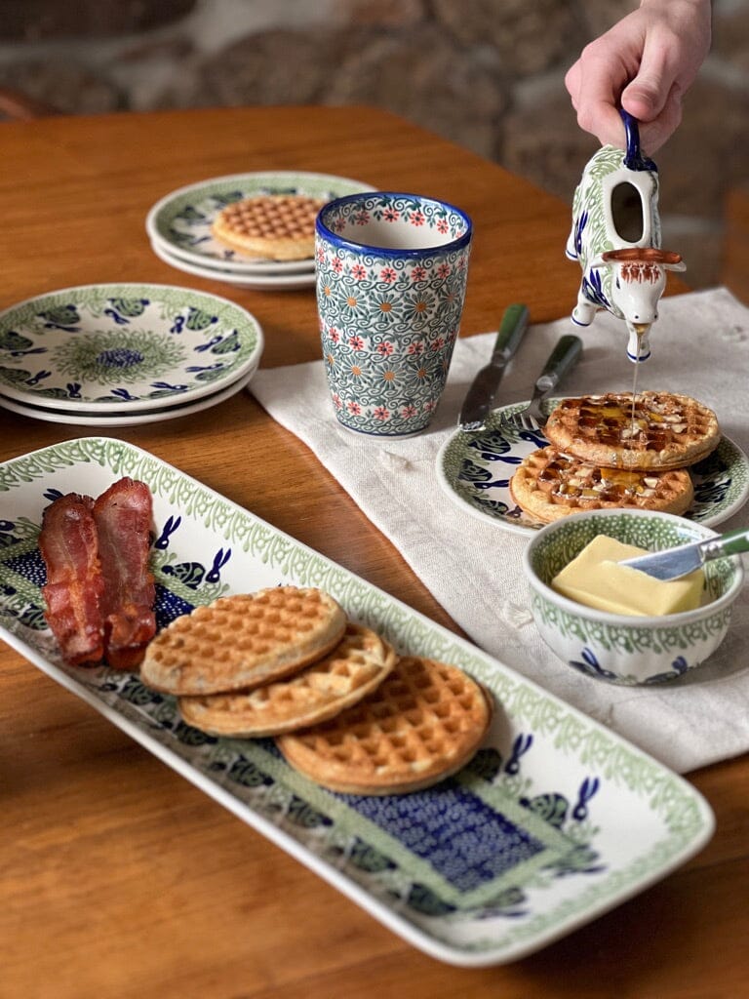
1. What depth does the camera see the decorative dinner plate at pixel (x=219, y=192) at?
The camera is 144.7 cm from the decorative dinner plate at pixel (x=219, y=192).
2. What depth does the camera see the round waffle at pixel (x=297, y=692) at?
The camera is 82.8 cm from the round waffle at pixel (x=297, y=692).
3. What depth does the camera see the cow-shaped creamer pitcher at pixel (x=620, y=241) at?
The camera is 98.8 cm from the cow-shaped creamer pitcher at pixel (x=620, y=241).
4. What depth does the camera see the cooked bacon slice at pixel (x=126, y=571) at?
The camera is 96.0 cm from the cooked bacon slice at pixel (x=126, y=571).
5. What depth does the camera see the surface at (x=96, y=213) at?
The camera is 142.9 cm from the surface at (x=96, y=213).
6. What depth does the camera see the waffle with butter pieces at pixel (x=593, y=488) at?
The camera is 99.7 cm from the waffle with butter pieces at pixel (x=593, y=488).
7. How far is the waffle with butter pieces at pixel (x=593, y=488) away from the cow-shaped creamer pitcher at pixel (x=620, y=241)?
Just about 13.3 cm.
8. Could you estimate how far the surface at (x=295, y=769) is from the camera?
82.1 cm.
